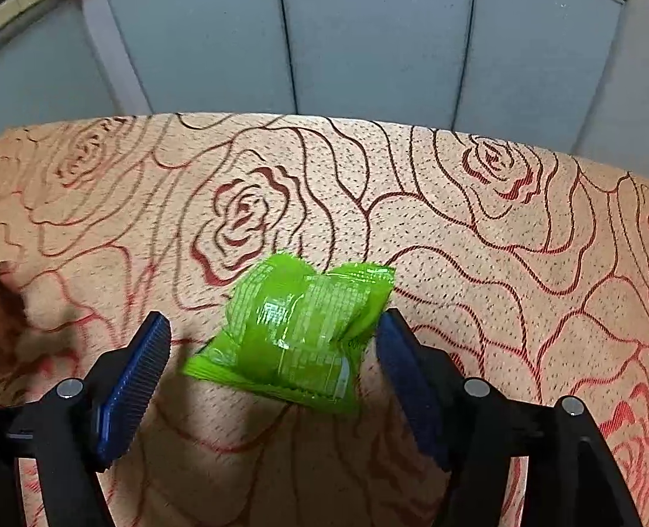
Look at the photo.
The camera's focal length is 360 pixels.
What distance separates the bright green snack wrapper at 301,329 from the camera?
=> The bright green snack wrapper at 301,329 sits about 0.11 m away.
Which is closer to the camera if you compare the spot at 339,158 and the spot at 23,464?
=> Should be the spot at 23,464.
Is the distance from the camera to the spot at 314,148 smaller than the distance from the camera to the spot at 72,274?
=> nope
Depth reading at the spot at 144,121?
=> It's about 0.21 m away.
